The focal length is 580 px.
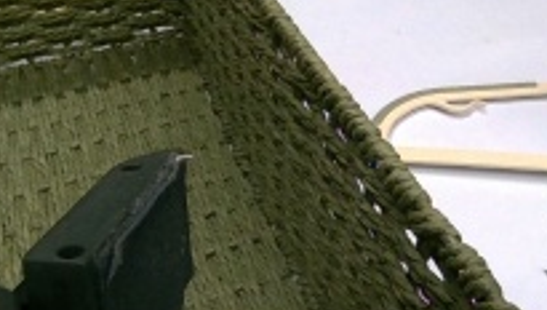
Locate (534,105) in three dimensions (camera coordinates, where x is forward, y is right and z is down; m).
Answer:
(0.356, 0.167, -0.032)

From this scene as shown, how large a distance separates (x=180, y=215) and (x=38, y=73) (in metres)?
0.31

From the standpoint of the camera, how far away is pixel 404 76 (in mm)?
382

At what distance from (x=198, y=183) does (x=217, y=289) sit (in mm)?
68

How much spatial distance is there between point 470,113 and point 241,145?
147mm

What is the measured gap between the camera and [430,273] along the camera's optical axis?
0.460 feet

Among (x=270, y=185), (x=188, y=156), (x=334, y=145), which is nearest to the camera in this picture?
(x=334, y=145)

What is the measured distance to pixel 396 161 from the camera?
153 mm

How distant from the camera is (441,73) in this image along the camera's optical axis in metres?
0.38

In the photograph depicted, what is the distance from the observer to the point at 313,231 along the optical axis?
22.2cm

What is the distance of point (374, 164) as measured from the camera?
0.16m

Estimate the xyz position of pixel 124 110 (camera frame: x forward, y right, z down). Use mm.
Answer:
(352, -86, -25)

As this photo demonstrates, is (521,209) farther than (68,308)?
Yes

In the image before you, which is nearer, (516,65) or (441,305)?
(441,305)

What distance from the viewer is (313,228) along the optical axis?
0.22m

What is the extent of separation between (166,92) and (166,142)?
4.5 cm

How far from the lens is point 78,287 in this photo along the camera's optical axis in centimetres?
7.2

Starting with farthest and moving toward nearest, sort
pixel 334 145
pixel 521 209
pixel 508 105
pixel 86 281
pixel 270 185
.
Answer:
pixel 508 105 → pixel 521 209 → pixel 270 185 → pixel 334 145 → pixel 86 281

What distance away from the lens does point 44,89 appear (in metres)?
0.37

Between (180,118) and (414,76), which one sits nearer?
(180,118)

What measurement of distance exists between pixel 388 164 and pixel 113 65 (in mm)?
270

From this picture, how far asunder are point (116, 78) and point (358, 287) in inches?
9.41

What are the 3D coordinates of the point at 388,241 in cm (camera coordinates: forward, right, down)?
(15.9, 3.2, 2.4)
